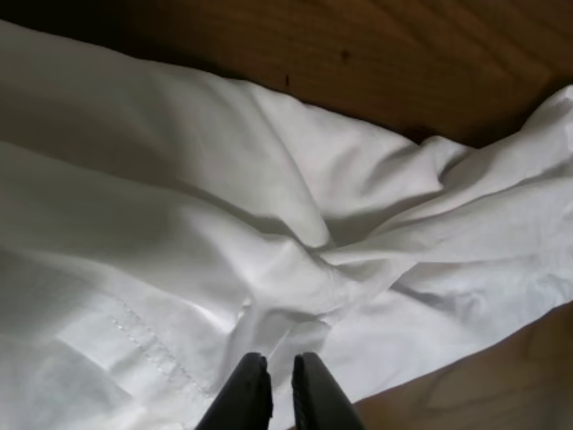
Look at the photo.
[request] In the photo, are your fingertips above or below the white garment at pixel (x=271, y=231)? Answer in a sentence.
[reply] In the photo, the fingertips are below the white garment at pixel (x=271, y=231).
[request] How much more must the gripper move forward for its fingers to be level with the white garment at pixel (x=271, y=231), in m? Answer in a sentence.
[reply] The along-axis distance from the fingertips to the white garment at pixel (x=271, y=231) works out to 0.09 metres.
